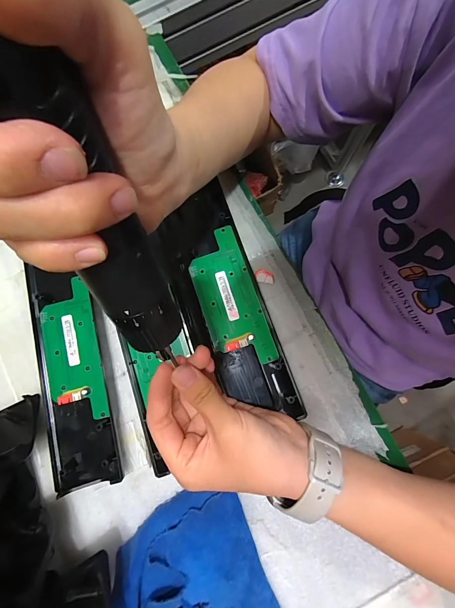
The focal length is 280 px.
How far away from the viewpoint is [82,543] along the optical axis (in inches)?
10.09

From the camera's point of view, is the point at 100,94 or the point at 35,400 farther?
the point at 35,400

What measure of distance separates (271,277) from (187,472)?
18.7 centimetres

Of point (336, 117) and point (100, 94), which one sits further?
point (336, 117)

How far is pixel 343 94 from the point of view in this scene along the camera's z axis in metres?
0.228

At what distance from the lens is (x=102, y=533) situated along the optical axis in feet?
0.844

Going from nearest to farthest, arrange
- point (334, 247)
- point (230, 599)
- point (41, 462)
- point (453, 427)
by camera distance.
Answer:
point (230, 599) → point (41, 462) → point (334, 247) → point (453, 427)

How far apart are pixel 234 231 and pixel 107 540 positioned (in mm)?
308

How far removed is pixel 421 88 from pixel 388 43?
0.124 feet

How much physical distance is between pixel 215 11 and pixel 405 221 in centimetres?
37.6

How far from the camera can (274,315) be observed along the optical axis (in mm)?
284

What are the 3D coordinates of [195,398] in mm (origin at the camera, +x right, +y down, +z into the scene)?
(-22, 64, 192)

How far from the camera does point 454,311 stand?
23.7 centimetres

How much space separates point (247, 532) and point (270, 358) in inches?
5.91

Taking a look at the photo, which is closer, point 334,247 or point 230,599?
point 230,599

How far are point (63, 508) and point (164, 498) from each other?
0.094m

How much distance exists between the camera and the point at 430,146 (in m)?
0.203

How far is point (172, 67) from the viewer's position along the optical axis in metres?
0.336

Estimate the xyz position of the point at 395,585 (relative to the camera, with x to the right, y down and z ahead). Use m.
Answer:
(0.143, 0.239, 0.242)

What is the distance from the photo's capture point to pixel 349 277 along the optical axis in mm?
335

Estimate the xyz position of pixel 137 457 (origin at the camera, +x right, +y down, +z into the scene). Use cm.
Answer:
(-8.5, 14.5, 26.7)

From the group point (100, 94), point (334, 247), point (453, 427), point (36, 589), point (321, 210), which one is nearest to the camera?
point (100, 94)

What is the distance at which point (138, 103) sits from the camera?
0.323 ft
